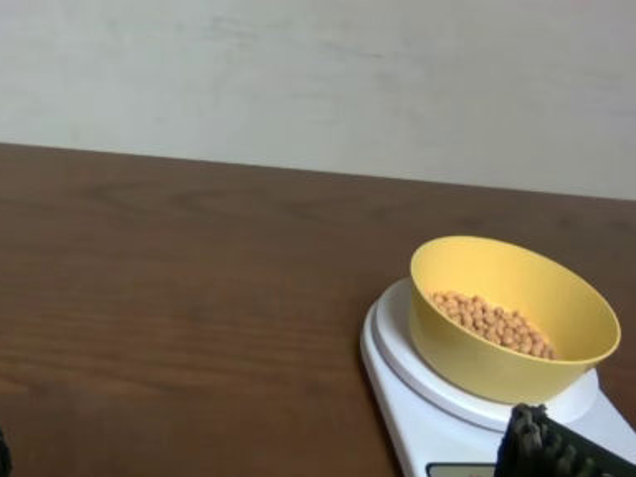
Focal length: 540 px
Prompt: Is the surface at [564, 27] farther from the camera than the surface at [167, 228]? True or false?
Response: True.

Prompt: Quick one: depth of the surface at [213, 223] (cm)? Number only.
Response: 48.3

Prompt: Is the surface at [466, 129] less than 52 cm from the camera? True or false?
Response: False.

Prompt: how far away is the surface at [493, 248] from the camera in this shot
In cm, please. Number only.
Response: 37.5

